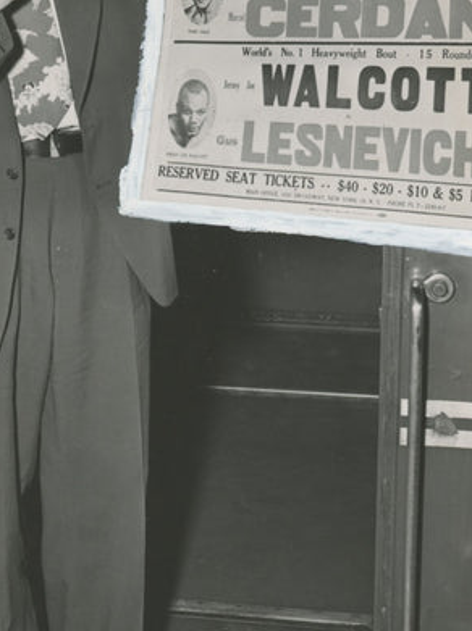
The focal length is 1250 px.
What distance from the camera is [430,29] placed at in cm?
204

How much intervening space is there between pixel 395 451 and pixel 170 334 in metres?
4.08

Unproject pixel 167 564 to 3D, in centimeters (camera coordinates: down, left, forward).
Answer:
(79, 22, 400)

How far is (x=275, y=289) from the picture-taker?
20.9 ft

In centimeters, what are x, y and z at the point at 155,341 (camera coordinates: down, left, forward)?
(13, 41, 639)

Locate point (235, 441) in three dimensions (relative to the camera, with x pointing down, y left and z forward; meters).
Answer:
(0.52, 0.00, 5.17)

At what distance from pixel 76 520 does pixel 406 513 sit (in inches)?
31.3

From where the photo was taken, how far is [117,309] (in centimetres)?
265

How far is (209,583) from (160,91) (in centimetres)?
209

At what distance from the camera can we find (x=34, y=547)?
414cm

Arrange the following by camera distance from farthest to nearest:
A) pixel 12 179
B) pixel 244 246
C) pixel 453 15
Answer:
pixel 244 246 > pixel 12 179 > pixel 453 15

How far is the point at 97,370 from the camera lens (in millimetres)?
2677

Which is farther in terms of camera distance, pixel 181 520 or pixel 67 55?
pixel 181 520

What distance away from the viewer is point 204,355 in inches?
242

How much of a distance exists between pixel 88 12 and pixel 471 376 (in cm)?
104

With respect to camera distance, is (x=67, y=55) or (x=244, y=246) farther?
(x=244, y=246)

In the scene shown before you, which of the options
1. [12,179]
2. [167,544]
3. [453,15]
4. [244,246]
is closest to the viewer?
[453,15]

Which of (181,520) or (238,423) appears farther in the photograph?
(238,423)

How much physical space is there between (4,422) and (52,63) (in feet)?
2.48

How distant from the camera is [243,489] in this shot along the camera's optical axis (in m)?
4.67

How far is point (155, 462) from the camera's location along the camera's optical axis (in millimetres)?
4940

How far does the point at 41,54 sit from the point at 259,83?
59 cm

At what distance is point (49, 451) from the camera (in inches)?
108
